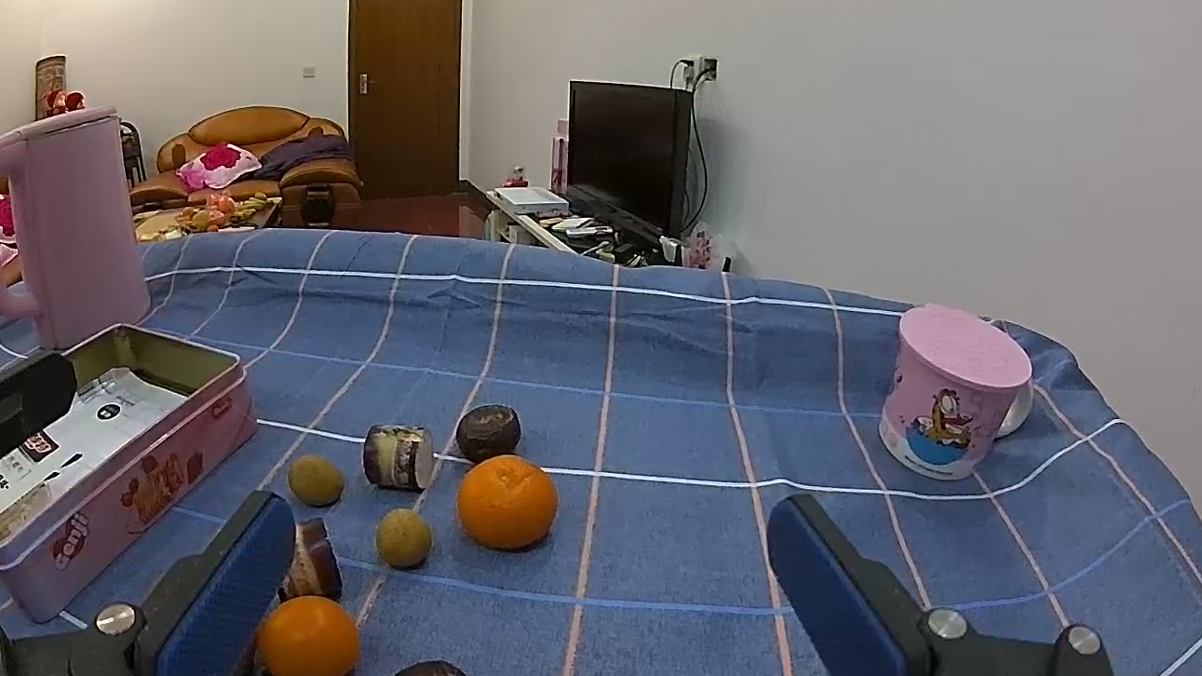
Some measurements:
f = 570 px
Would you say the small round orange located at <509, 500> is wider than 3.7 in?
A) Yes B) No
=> B) No
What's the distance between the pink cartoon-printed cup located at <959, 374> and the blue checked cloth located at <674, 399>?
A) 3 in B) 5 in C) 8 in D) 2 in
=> C) 8 in
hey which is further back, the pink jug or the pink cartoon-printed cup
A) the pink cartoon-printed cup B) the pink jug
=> B) the pink jug
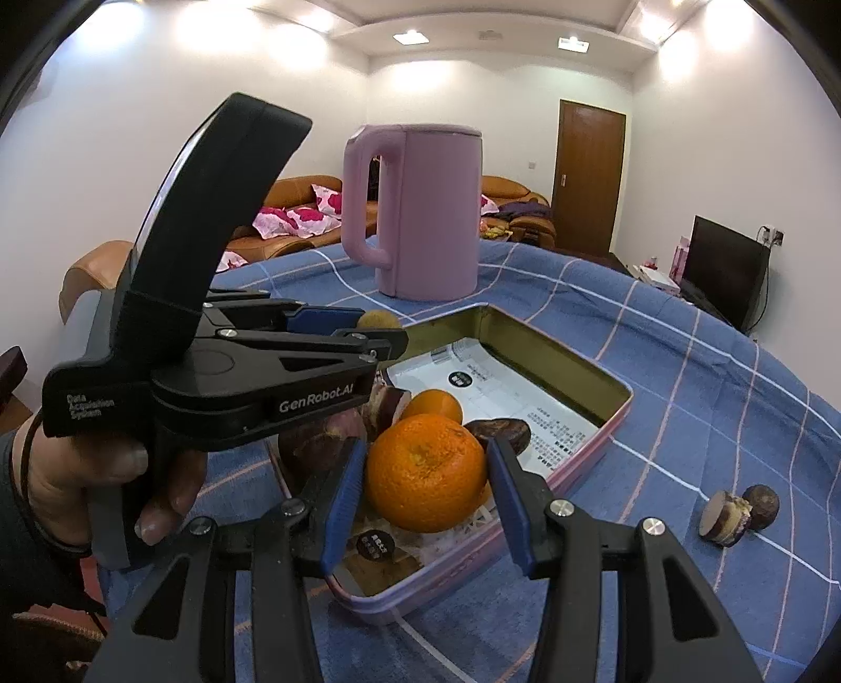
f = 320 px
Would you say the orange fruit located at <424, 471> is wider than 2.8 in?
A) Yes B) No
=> B) No
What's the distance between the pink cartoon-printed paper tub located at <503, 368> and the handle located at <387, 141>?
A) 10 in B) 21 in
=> A) 10 in
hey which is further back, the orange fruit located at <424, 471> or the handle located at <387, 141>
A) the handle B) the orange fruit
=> A) the handle
